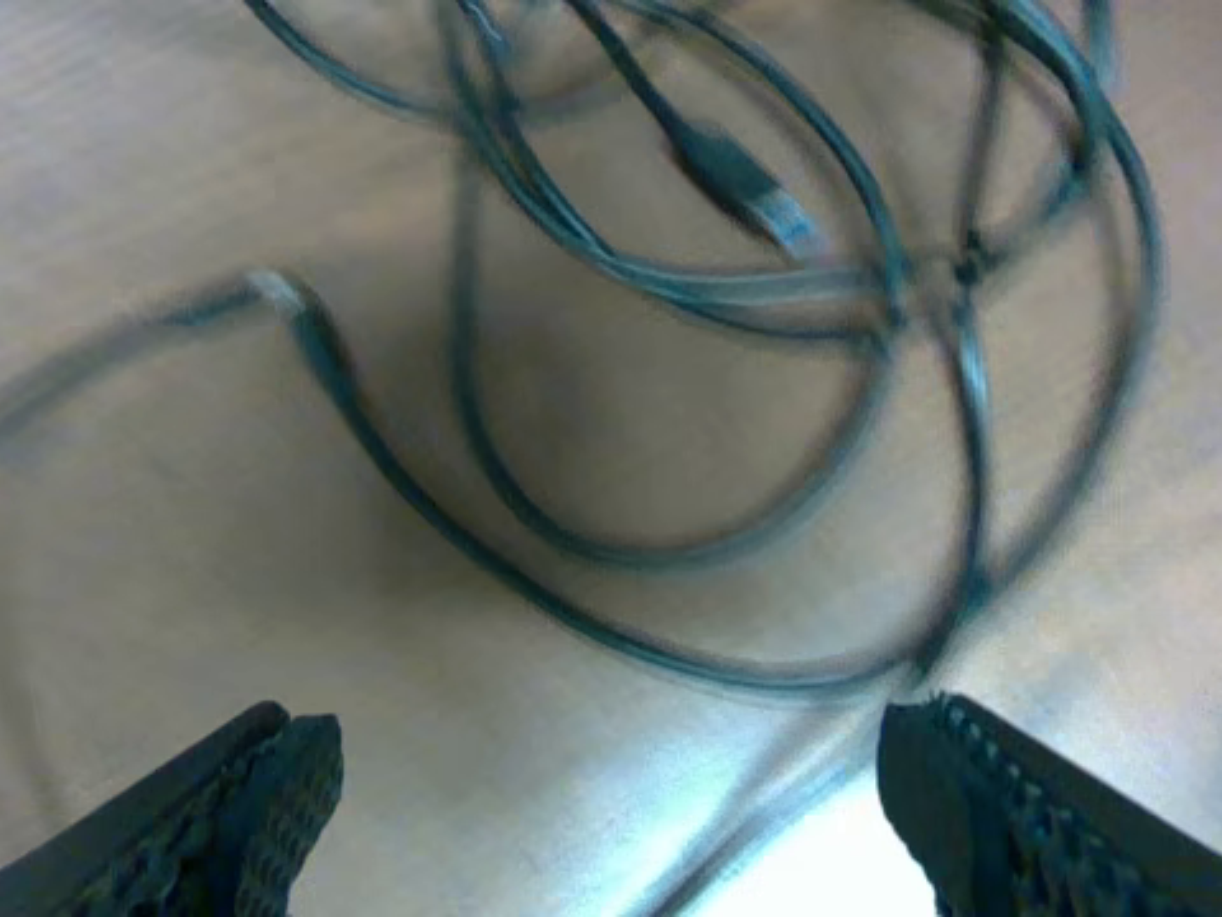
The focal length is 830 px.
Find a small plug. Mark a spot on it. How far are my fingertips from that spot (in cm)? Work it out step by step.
Where the fingertips would meet: pixel (599, 752), depth ≈ 9.5 cm
Small plug: pixel (721, 166), depth ≈ 21.6 cm
Forward = object depth - fingertip depth = 21.6 - 9.5 = 12.1 cm
Right of the fingertips ≈ 3.1 cm
Down from the fingertips ≈ -11.0 cm
Total distance = sqrt(forward^2 + right^2 + down^2) = sqrt(12.1^2 + 3.1^2 + (-11.0)^2) = 16.6 cm
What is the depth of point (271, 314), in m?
0.213
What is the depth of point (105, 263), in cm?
21.7
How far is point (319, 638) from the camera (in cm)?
19.8
